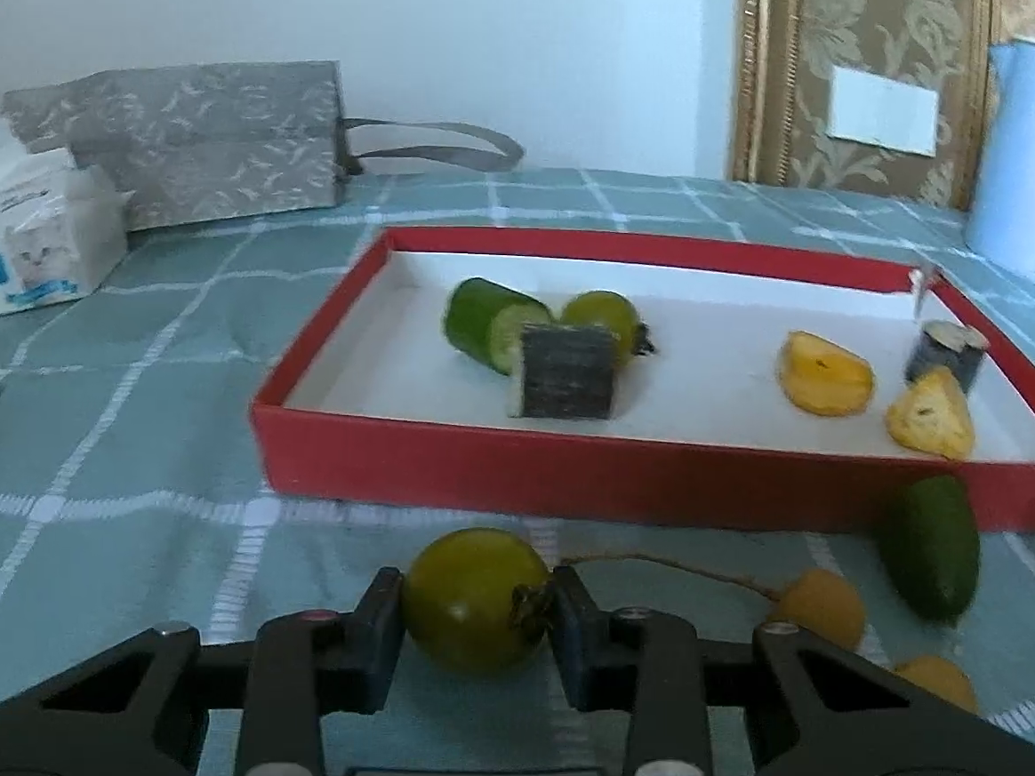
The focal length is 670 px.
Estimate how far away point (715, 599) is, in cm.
17.5
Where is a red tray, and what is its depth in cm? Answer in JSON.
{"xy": [514, 468], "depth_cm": 19.3}
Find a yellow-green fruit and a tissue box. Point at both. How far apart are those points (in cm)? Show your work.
Yellow-green fruit: at (460, 588), depth: about 12.9 cm
Tissue box: at (39, 244), depth: about 33.7 cm
Offset in the image plane: about 30.4 cm
Depth offset = 33.7 - 12.9 = 20.8 cm
Total distance = sqrt(offset in the image plane^2 + depth offset^2) = sqrt(30.4^2 + 20.8^2) = 36.8 cm
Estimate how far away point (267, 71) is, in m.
0.43
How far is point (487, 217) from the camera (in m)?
0.47
